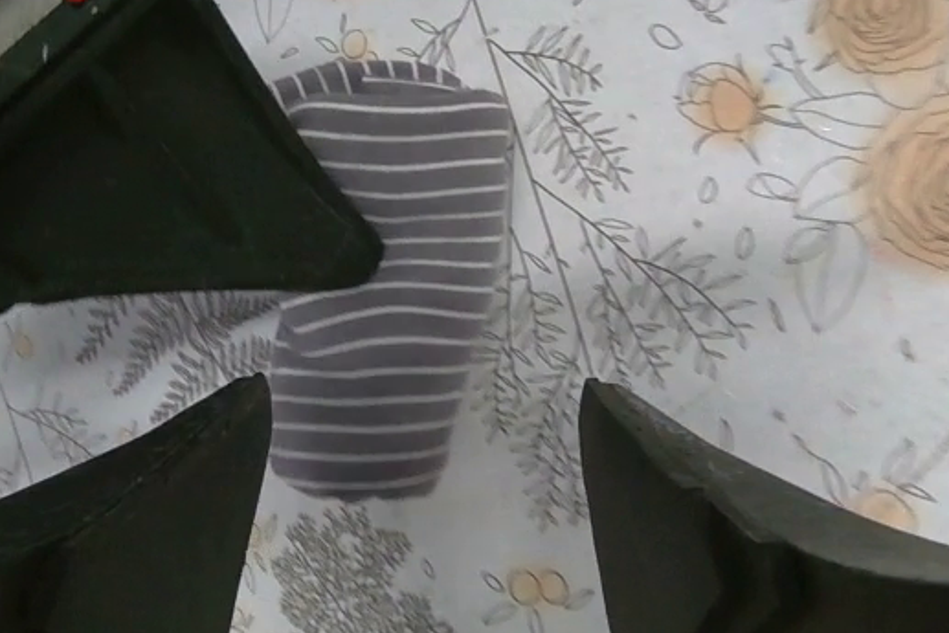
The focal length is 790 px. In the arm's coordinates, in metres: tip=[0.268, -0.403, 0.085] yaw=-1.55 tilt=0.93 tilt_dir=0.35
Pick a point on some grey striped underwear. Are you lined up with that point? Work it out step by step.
Grey striped underwear: pixel (406, 134)
Going straight down, the gripper lands at: (525, 370)
Offset right in the picture ≈ -0.022 m
Offset up in the picture ≈ 0.060 m
Picture right, in the arm's axes = (cos(yaw), sin(yaw)) = (cos(-1.55), sin(-1.55)) = (0.021, -1.000)
Picture up, in the arm's axes = (-sin(yaw), cos(yaw)) = (1.000, 0.021)
Move = offset right × picture right + offset up × picture up = -0.022 × (0.021, -1.000) + 0.060 × (1.000, 0.021) = (0.060, 0.023) m
Goal = tip + move = (0.268, -0.403) + (0.060, 0.023) = (0.328, -0.380) m
Length of the move = √(0.060² + 0.023²) = 0.064 m
Lined up (within 0.02 m)? 0.064 ≥ 0.02, so no
